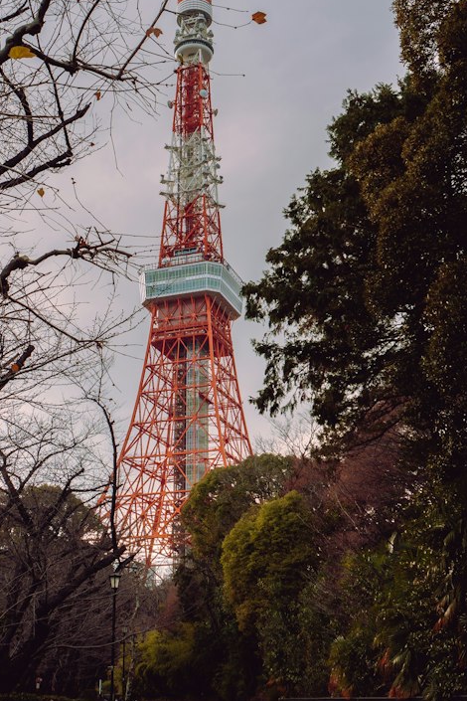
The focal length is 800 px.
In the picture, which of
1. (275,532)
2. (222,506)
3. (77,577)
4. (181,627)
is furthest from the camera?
(181,627)

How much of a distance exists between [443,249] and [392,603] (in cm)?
792

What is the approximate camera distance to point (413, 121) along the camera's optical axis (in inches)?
493

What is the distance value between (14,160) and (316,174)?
9602mm

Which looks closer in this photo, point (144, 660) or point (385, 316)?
point (385, 316)

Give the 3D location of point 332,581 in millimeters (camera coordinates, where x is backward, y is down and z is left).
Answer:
(-24494, 6908, -2944)

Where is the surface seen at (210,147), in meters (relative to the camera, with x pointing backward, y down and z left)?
(-70.21, -18.00, 2.11)

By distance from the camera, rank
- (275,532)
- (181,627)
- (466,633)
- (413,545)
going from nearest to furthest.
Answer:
1. (466,633)
2. (413,545)
3. (275,532)
4. (181,627)

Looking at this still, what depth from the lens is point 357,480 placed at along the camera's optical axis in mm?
24378

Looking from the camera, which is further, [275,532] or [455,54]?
[275,532]

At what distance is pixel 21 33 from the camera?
17.7 ft

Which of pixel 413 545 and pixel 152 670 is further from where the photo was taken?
pixel 152 670

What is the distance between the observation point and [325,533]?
2815cm

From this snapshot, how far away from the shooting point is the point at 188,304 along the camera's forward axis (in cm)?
6923

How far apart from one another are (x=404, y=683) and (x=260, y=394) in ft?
19.9

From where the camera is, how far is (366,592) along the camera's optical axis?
19932 millimetres

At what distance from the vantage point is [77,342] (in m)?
5.52

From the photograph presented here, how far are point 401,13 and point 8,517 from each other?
15462mm

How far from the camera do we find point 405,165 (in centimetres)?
1162

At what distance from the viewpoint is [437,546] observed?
13.0m

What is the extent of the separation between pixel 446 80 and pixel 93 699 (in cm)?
4404

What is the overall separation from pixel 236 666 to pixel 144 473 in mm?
25622

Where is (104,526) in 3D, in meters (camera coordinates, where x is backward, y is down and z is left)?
(-25.27, 5.53, 4.08)
